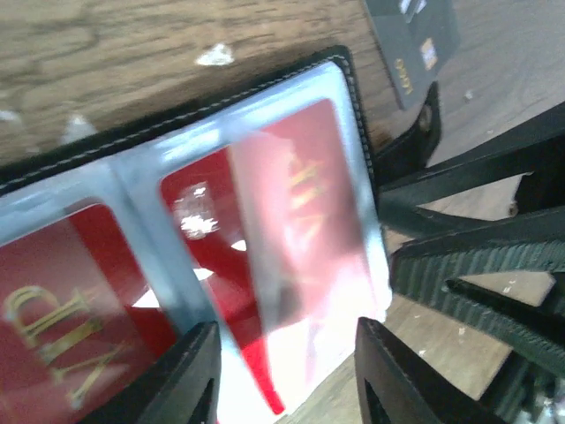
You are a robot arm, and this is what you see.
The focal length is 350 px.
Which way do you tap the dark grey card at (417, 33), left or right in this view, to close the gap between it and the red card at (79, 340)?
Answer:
left
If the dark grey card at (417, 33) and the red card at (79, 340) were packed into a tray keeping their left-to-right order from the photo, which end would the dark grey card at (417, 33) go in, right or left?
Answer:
right
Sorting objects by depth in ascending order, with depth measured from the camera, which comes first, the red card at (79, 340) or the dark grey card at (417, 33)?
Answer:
the red card
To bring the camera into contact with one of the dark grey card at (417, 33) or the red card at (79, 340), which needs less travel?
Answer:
the red card
